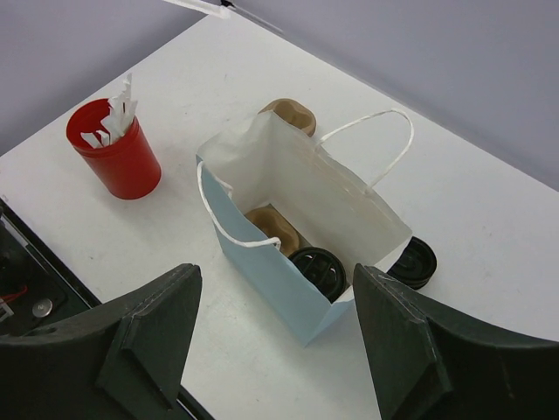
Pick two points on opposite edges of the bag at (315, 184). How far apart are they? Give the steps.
True size ≈ 22.3 cm
Edge pixels: (256, 115), (388, 268)
Size in pixels = √((388 - 256)² + (268 - 115)²) = 202 px
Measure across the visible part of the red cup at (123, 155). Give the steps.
True size ≈ 17.8 cm
Edge pixels: (83, 106), (152, 190)
Size in pixels = √((152 - 83)² + (190 - 106)²) = 109 px
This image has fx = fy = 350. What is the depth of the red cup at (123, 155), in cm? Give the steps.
Depth = focal length · true size / size in pixels = 350 · 17.8 / 109 = 57.2 cm
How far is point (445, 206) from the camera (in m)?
0.644
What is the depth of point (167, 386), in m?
0.106
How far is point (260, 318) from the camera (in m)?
0.547
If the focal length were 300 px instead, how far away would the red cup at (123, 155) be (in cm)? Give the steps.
Depth = focal length · true size / size in pixels = 300 · 17.8 / 109 = 49.0 cm
